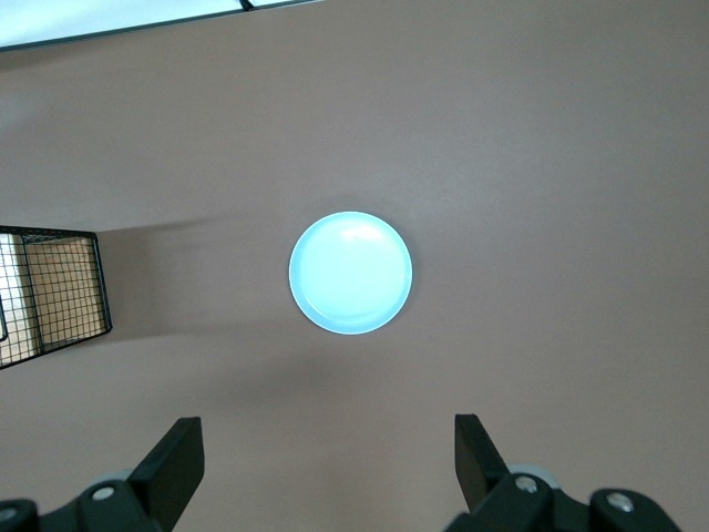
how far between the surface at (296, 147) and the pale blue plate located at (350, 274)
Answer: 21.0 cm
distance the surface at (121, 375) and the surface at (541, 308)
Answer: 67.1 cm
What is the depth value of the surface at (521, 467)?
Answer: 66.3 cm
Is the pale blue plate located at (350, 274) less than 41 cm away from where the picture was taken?
Answer: nope
If I'm looking through this camera, how far away is the surface at (296, 147)?
Answer: 65.5 cm
Quick one: depth of the surface at (685, 217)?
Answer: 65.1 cm
depth from camera for the surface at (121, 375)
Answer: 67.9 cm
